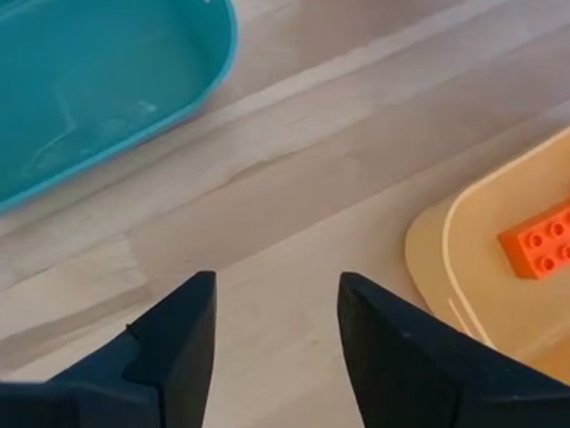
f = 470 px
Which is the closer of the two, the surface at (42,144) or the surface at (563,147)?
The surface at (42,144).
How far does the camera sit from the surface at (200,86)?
About 304 mm.
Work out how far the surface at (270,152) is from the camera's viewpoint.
About 312 mm.
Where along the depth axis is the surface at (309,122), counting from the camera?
About 319 mm.
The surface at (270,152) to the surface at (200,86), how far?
About 64 mm.
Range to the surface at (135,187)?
About 293 mm.
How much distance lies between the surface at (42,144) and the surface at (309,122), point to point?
About 176 mm.
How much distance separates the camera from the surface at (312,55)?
About 324 mm.
